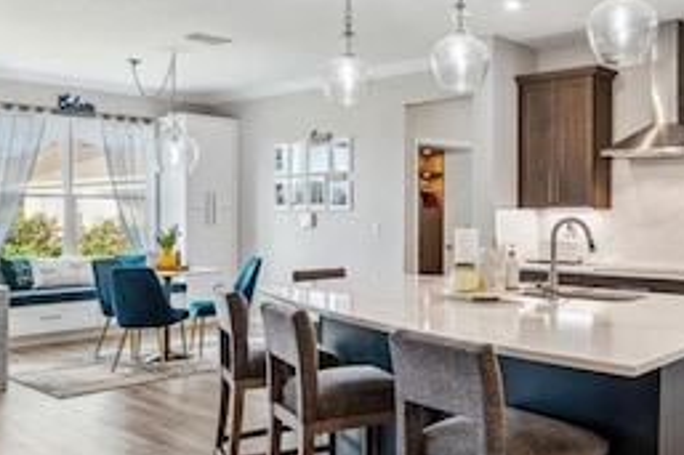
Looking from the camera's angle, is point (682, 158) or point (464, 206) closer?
point (682, 158)

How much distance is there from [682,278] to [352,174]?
3.91 metres

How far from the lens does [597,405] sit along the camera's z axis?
90.4 inches

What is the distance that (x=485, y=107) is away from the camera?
5.89 m

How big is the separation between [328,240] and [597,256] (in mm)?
3244

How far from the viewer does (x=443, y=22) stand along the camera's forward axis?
18.2 ft

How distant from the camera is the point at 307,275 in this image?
4.78 metres

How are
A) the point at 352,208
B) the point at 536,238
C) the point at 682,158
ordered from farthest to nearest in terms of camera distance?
the point at 352,208 > the point at 536,238 > the point at 682,158

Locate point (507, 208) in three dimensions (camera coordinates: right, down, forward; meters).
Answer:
(1.38, -0.16, 5.87)

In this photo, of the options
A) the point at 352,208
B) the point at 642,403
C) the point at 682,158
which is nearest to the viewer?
the point at 642,403

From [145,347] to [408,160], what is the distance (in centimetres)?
311

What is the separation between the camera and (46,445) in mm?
4544

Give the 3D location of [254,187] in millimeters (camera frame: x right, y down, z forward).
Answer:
(-967, -504, 9202)

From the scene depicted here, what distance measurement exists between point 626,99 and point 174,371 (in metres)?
4.27

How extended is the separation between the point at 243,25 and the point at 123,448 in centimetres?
328

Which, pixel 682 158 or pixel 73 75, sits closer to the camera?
pixel 682 158

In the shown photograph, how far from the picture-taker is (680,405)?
2226mm

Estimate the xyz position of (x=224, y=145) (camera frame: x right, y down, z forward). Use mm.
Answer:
(-1325, -1027, 9315)

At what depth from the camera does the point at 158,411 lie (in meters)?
5.21

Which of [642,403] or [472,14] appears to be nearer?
[642,403]

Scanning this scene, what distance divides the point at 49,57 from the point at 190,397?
384 cm

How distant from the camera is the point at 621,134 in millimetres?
5494

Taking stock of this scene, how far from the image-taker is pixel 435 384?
213 centimetres
